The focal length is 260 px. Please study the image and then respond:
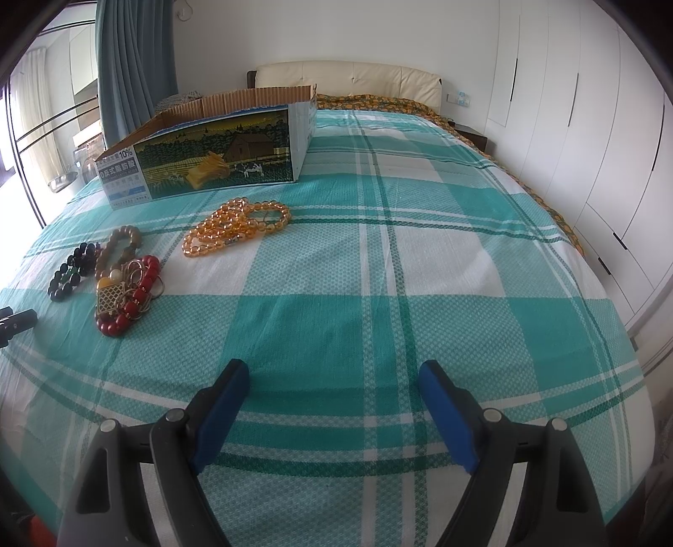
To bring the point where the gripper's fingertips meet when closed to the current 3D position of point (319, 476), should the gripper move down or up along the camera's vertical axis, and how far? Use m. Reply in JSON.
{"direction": "down", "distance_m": 0.040}

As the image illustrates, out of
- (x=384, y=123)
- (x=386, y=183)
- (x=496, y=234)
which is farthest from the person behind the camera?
(x=384, y=123)

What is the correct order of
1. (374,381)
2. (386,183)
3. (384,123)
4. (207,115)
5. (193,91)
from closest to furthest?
(374,381)
(386,183)
(207,115)
(384,123)
(193,91)

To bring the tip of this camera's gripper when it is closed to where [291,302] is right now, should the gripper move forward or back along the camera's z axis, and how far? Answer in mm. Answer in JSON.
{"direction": "forward", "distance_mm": 19}

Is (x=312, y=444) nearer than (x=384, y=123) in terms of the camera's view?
Yes

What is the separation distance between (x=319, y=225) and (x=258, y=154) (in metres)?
0.109

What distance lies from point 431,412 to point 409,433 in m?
0.015

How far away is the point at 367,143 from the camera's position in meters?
0.353

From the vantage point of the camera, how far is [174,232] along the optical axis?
0.202 meters

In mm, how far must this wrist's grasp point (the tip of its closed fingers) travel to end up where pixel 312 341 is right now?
16

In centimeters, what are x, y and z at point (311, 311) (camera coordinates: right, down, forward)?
(-1.1, 1.2, 14.4)

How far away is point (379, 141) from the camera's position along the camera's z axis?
1.196 feet

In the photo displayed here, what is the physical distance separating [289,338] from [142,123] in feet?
6.874

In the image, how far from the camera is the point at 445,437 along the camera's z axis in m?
0.076

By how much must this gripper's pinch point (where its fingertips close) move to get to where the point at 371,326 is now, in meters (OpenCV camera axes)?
(0.020, -0.017, 0.008)

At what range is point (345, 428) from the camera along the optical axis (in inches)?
3.98

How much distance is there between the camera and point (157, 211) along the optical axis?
0.766 feet

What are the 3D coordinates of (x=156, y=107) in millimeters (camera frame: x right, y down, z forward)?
(-1608, -1686, 1503)

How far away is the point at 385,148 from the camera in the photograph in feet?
1.112

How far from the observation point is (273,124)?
0.202 metres

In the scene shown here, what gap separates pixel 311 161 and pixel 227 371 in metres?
0.279

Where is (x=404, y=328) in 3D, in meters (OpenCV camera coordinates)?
(0.040, 0.021, 0.136)

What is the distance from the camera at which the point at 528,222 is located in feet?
0.712

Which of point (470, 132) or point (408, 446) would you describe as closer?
point (408, 446)

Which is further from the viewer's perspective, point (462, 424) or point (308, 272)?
point (308, 272)

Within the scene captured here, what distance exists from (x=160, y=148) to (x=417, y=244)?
278mm
